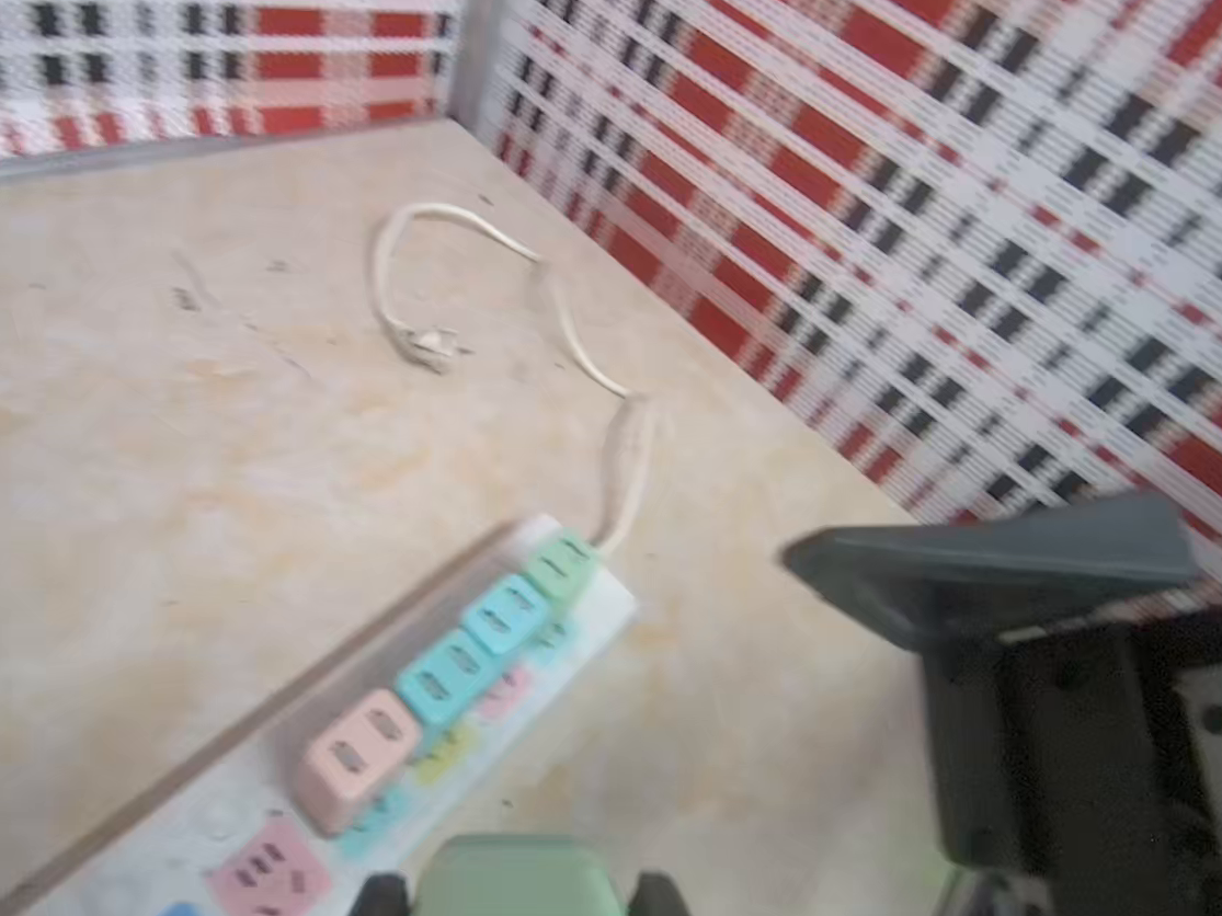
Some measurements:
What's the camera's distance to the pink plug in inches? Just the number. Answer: 10.8
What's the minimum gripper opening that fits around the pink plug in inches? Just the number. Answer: 1.2
